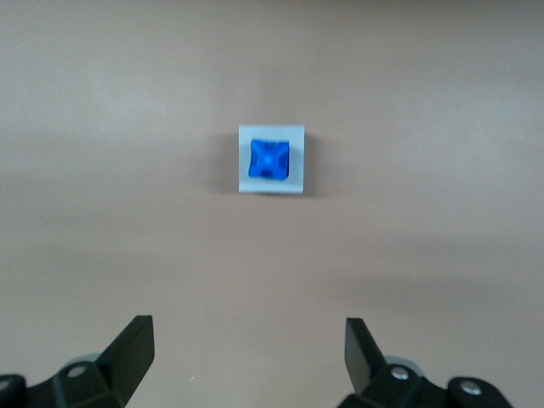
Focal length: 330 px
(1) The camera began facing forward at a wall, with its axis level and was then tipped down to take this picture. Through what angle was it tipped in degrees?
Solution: 82
